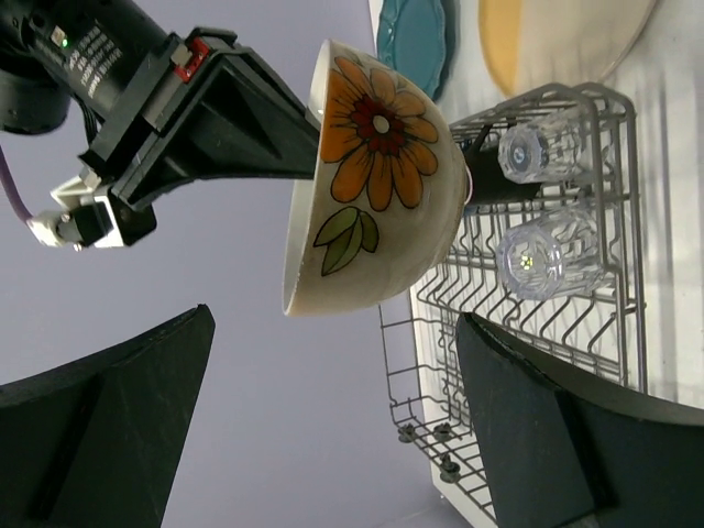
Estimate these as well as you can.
[request] hand lined up w/ the bowl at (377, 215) to within 0.5 inches? Answer yes or no.
[reply] no
[request] Forward distance along the approach axis, fingertips to the bowl?
[reply] 0.9 inches
[request] Depth of the orange flower from the viewer?
[reply] 5.5 inches
